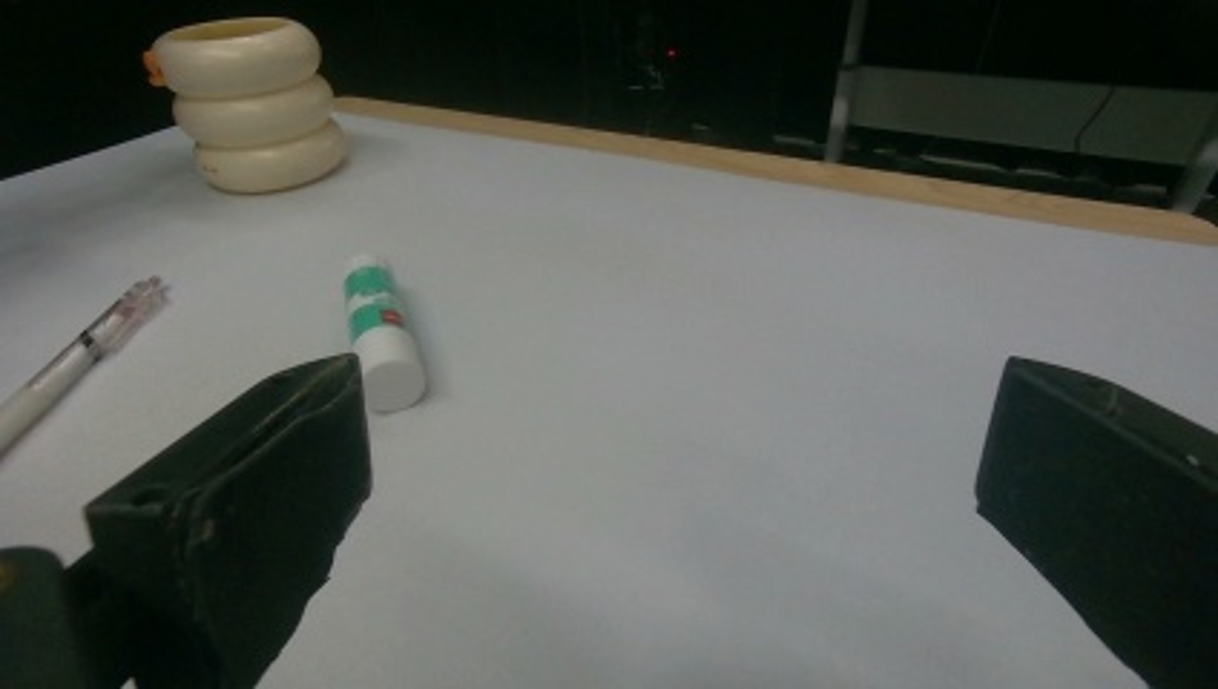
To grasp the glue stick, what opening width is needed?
I'd put it at 0.9 inches.
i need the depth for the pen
Estimated at 10.7 inches.
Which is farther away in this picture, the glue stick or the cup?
The more distant is the cup.
